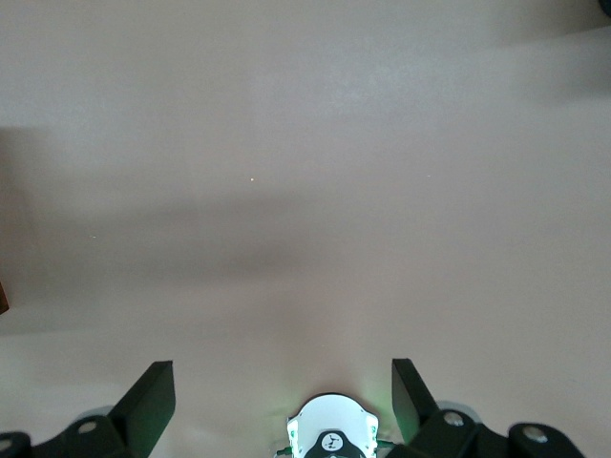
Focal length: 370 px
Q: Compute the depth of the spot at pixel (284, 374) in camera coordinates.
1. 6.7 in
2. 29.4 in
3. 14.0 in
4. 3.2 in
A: 2.
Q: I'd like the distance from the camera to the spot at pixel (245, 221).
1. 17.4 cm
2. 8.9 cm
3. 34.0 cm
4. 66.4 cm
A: 4.
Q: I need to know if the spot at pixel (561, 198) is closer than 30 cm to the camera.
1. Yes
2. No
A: 2.
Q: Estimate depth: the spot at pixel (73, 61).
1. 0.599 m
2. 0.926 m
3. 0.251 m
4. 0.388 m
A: 1.
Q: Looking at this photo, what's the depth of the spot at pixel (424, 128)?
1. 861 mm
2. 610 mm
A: 2.
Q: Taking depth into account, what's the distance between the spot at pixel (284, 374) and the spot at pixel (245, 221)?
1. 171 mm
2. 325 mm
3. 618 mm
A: 2.
